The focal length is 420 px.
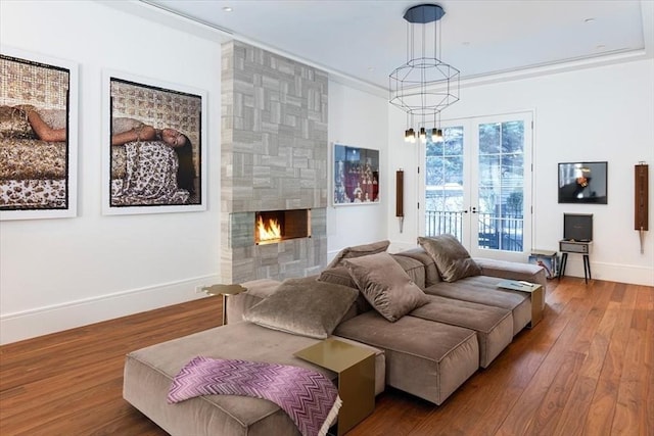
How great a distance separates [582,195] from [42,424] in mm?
6798

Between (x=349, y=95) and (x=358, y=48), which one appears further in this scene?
(x=349, y=95)

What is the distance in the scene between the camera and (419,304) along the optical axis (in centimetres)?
330

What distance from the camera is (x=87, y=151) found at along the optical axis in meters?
3.99

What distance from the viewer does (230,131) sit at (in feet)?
16.8

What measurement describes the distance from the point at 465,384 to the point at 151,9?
437cm

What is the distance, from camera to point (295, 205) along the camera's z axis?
6.02 m

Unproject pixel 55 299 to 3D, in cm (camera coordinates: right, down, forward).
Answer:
(-247, 74, 384)

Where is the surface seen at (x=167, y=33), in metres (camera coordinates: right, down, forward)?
(-1.75, -2.02, 4.62)

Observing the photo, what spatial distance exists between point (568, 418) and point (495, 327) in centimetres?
75

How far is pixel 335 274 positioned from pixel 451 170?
5.02 metres

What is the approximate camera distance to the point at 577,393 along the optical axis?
2711mm

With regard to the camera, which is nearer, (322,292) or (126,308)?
(322,292)

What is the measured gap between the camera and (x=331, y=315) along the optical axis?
2.75 m

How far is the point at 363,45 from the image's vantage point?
547 centimetres

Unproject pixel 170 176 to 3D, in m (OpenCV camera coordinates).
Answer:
(-1.73, -0.46, 4.66)

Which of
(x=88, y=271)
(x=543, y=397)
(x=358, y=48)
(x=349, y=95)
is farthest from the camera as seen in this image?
(x=349, y=95)

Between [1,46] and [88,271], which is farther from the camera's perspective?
[88,271]

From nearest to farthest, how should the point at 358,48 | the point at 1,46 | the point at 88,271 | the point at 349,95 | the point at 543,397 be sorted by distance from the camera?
the point at 543,397 → the point at 1,46 → the point at 88,271 → the point at 358,48 → the point at 349,95

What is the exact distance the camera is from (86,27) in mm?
3973

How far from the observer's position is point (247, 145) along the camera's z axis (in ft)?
17.4

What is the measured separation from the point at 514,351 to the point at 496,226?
13.4 ft

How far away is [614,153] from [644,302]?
88.0 inches
